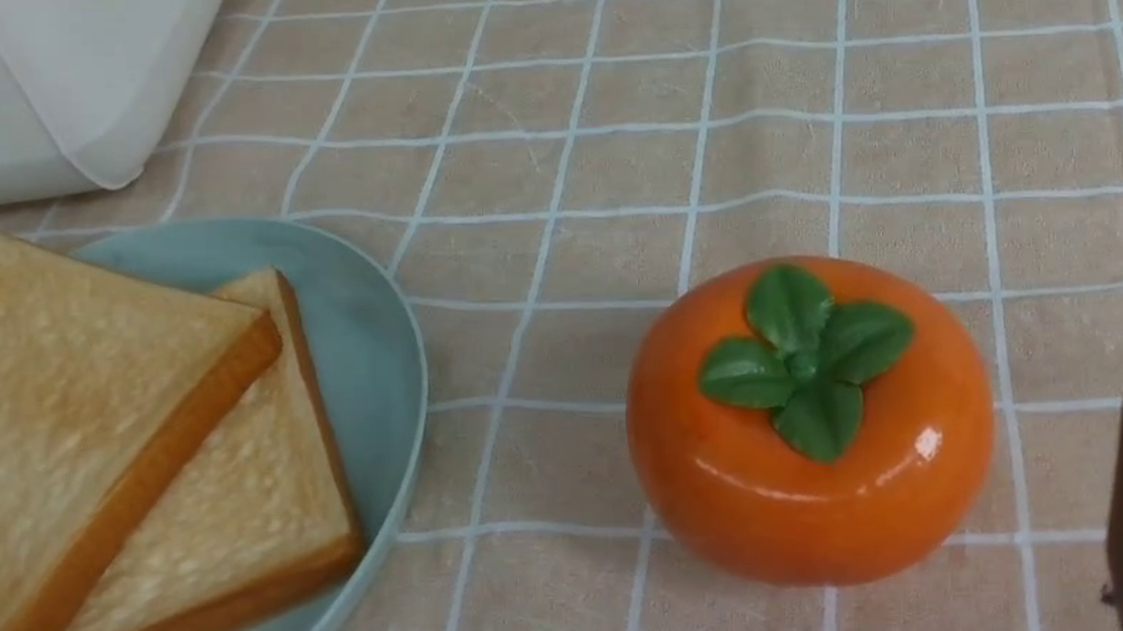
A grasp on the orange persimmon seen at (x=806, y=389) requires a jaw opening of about 8.7 cm.
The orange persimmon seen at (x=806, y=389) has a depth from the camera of 30.1 cm.
